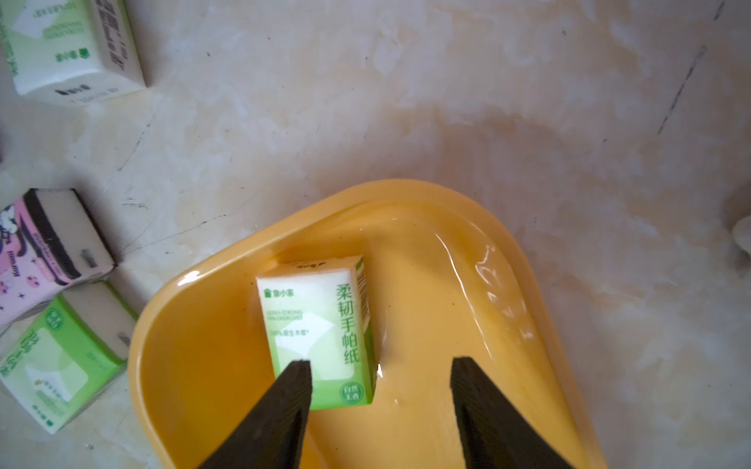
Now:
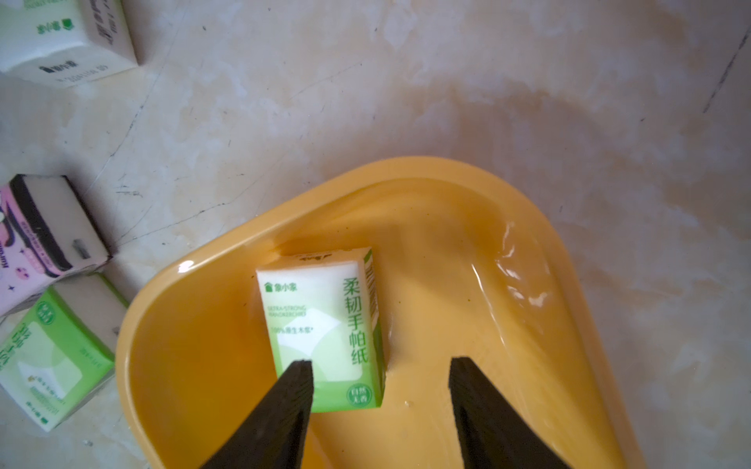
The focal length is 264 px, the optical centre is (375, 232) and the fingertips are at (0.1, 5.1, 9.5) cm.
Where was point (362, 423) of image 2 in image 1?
[354, 420]
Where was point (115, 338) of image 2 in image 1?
[125, 341]
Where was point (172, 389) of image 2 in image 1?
[178, 389]
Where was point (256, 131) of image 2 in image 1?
[256, 148]
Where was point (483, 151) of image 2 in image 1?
[464, 167]
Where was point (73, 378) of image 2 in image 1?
[79, 381]
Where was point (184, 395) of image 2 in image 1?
[188, 394]
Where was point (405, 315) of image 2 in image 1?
[394, 318]
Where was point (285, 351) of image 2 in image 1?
[283, 352]
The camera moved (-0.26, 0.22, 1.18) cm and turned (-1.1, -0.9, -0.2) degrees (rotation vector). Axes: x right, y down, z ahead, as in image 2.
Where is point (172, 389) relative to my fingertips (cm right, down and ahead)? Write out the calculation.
Same point in image 1: (178, 389)
Lens distortion: small
Without the rotation = (178, 389) rotated by (1.1, 0.9, 0.2) degrees = (186, 380)
Shift in x = 186 - 172 = 14 px
Pixels from centre = 186 - 375 = -189 px
Depth = (focal length * move right - pixels from centre * move ahead) / shift = (264 * (-0.26) - (-189) * 1.18) / 14 = (-68.64 - (-223.02)) / 14 = 154.38 / 14 = 11.0 cm
Right of the camera ~ -8.5 cm
Down from the camera ~ 6.2 cm
Offset = (right, down, depth) - fingertips = (-8.5, 6.2, 11.0) - (0.1, 5.1, 9.5) = (-8.6, 1.1, 1.5) cm
If I closed now, would that point be between the fingertips? no
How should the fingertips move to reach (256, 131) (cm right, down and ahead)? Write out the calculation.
Same point in image 1: (256, 148)
Lens distortion: small
Without the rotation = (256, 148) rotated by (1.1, 0.9, 0.2) degrees = (261, 143)
Shift in y = 143 - 131 = 12 px
Pixels from centre = 143 - 232 = -89 px
Depth = (focal length * move down - pixels from centre * move ahead) / shift = (264 * 0.22 - (-89) * 1.18) / 12 = (58.08 - (-105.02)) / 12 = 163.1 / 12 = 13.6 cm
Right of the camera ~ -6.2 cm
Down from the camera ~ -4.8 cm
Offset = (right, down, depth) - fingertips = (-6.2, -4.8, 13.6) - (0.1, 5.1, 9.5) = (-6.3, -9.9, 4.1) cm
If I closed now, would that point be between the fingertips? no
